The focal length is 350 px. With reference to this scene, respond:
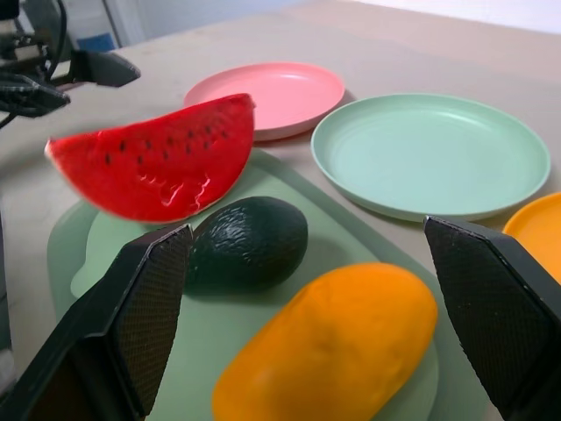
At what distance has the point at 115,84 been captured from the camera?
295 millimetres

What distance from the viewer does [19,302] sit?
0.245 m

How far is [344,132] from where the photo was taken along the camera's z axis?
1.158ft

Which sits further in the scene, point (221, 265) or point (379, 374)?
point (221, 265)

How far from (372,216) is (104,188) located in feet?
0.639

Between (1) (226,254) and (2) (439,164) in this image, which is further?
(2) (439,164)

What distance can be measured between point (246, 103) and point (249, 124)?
0.018 meters

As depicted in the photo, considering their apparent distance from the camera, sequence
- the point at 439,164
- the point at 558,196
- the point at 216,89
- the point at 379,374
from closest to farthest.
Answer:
the point at 379,374, the point at 558,196, the point at 439,164, the point at 216,89

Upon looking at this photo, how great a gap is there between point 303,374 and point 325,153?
0.225m

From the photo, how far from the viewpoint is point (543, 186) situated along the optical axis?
0.868ft

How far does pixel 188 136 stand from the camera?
0.268 m

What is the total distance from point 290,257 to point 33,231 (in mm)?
248

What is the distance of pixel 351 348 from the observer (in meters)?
0.139

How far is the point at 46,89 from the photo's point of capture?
0.716 feet

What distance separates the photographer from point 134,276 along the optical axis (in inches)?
2.58

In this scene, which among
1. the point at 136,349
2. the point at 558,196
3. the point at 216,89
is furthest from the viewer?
the point at 216,89

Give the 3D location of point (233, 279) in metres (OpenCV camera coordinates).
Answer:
(-0.023, 0.039, 0.193)

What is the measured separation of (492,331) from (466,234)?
0.072 ft

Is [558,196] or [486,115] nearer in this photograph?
[558,196]

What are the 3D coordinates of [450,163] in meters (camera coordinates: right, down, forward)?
(0.152, -0.040, 0.298)

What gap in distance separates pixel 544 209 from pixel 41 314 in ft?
1.151

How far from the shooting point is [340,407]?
131 millimetres

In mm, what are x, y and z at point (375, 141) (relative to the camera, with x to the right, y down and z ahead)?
(98, -66, 336)
